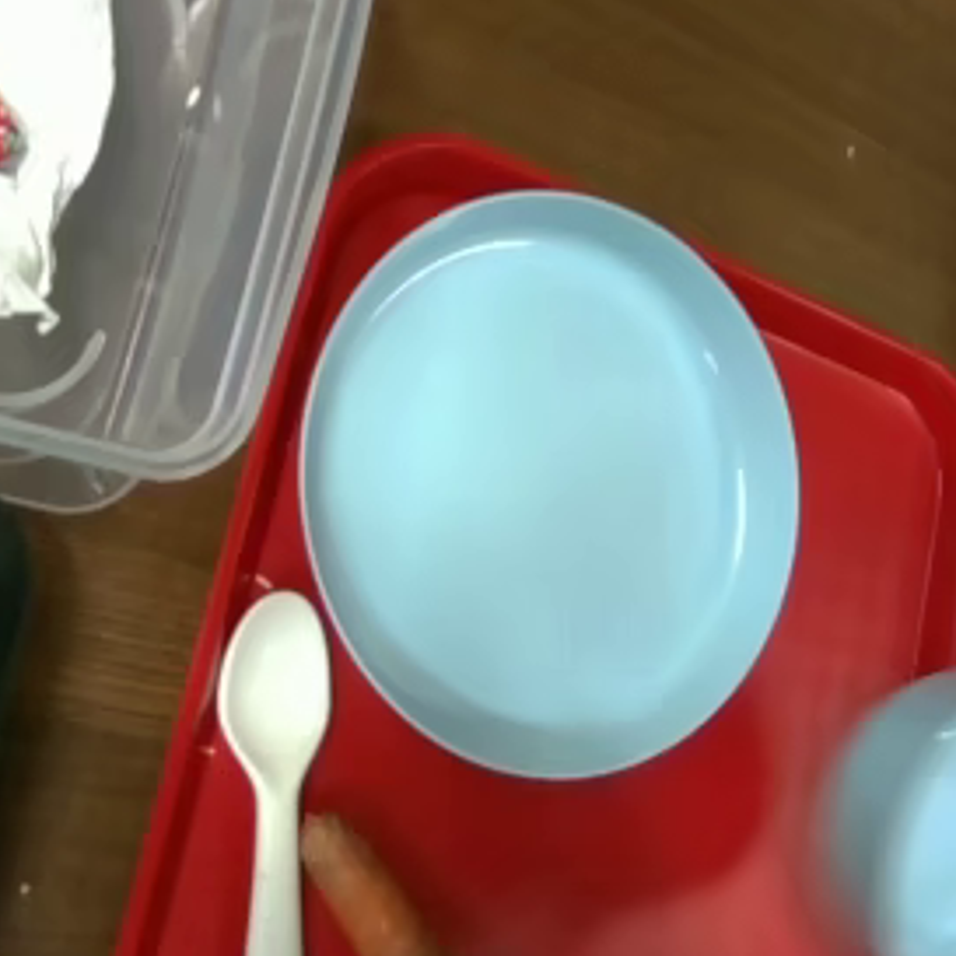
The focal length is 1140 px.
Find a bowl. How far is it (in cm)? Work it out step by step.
Location: (551, 435)
Opposite edges: (548, 194), (548, 779)
Apparent size = 779 - 194 = 585 px
Physical size ~ 18.6 cm
Distance from the camera = focal length * physical size / apparent size = 1140 * 18.6 / 585 = 36.2 cm
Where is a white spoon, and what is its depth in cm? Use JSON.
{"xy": [278, 649], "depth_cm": 32.5}
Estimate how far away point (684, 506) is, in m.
0.40
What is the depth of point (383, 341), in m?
0.35
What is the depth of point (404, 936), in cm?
32.3
